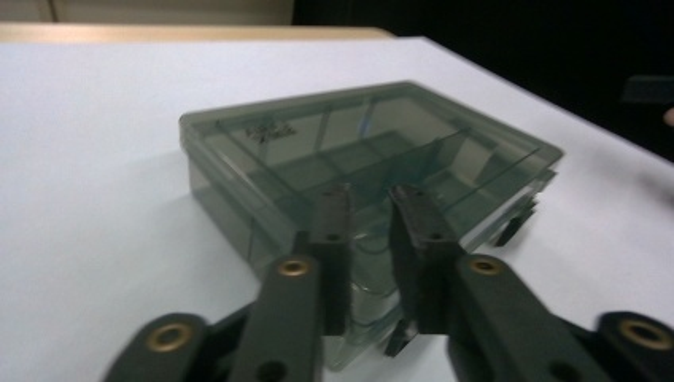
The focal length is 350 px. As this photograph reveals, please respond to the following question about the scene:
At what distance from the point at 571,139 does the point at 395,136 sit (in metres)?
0.26

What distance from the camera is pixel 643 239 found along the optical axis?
0.28 metres

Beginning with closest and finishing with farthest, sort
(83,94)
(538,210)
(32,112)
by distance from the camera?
1. (32,112)
2. (83,94)
3. (538,210)

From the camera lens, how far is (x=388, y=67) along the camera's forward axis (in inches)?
17.62

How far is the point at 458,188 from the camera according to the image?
0.26 meters

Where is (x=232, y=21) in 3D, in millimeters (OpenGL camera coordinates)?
(-486, 791, -1600)

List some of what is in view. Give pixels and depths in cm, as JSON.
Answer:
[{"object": "box lid", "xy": [272, 131], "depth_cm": 21.5}]

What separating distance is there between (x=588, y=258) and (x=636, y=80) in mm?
209

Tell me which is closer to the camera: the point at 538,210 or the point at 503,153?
the point at 503,153

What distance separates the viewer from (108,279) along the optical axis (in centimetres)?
14.5

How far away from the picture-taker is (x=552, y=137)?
40.1cm

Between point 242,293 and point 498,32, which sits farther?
point 498,32

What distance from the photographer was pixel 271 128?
21.3 centimetres

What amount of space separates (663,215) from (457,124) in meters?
0.23

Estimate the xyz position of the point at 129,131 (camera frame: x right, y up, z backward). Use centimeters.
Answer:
(-13.4, 3.9, -22.1)

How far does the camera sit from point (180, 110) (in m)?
0.25

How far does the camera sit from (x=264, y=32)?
49.8cm

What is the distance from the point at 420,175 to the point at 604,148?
320 mm
